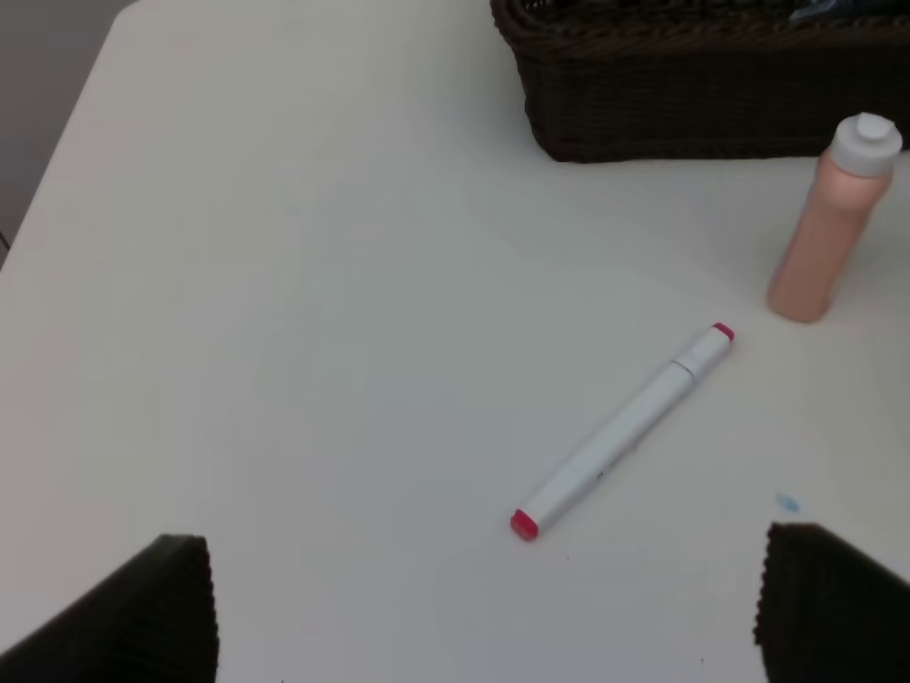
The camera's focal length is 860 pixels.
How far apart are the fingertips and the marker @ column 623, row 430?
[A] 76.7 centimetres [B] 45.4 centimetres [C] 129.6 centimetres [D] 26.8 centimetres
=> D
